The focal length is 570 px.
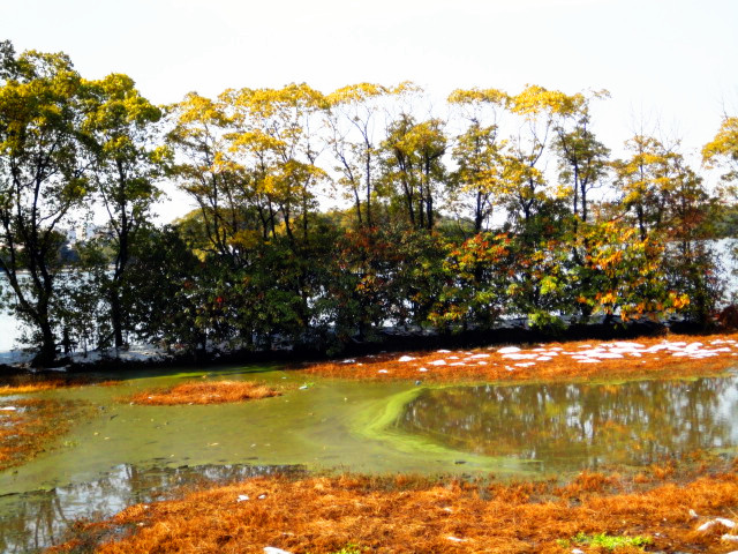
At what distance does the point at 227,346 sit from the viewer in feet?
63.7

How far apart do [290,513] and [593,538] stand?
301 cm

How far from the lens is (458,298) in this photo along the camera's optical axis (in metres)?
20.0

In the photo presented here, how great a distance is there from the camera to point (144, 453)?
9.18m

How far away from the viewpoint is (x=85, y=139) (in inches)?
709

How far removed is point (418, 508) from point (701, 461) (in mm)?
4127

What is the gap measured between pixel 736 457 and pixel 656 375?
21.1 feet

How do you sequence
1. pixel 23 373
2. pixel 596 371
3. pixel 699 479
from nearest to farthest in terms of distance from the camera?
pixel 699 479 → pixel 596 371 → pixel 23 373

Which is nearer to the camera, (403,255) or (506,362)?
(506,362)

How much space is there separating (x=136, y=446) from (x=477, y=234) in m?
13.8

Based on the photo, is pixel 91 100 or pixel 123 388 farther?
pixel 91 100

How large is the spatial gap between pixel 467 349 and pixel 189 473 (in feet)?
41.5

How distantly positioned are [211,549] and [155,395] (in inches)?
374

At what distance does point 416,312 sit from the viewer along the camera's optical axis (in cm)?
2017

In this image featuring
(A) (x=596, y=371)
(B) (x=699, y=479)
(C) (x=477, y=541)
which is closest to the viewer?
(C) (x=477, y=541)

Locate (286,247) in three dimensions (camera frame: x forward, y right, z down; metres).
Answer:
(19.64, -2.84, -1.01)

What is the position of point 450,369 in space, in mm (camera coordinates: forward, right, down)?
(15578, 2219, 2533)

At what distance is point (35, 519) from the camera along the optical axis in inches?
255

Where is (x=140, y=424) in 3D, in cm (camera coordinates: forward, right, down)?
(1118, -448, 288)

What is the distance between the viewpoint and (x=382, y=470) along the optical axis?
7.92 meters

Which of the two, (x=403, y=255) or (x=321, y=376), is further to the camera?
(x=403, y=255)

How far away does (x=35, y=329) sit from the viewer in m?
19.6

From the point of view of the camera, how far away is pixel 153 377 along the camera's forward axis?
55.9ft
